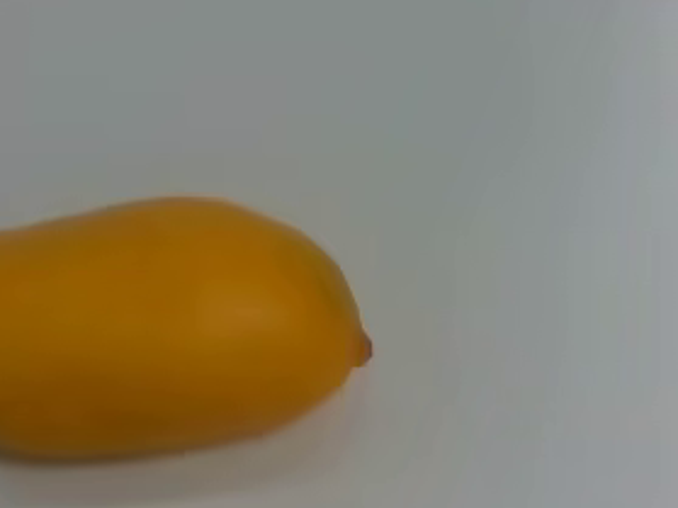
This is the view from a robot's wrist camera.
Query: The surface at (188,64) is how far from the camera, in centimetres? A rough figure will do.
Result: I'd estimate 48 centimetres.
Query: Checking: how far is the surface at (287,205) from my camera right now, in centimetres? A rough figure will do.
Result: Roughly 45 centimetres from the viewpoint.
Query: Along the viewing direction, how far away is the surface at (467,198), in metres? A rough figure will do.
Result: 0.45 metres, roughly.
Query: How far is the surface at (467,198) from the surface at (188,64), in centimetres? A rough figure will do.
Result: Roughly 10 centimetres.
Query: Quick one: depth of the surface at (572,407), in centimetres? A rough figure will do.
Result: I'd say 42 centimetres.
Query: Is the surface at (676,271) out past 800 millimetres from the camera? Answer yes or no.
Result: No.
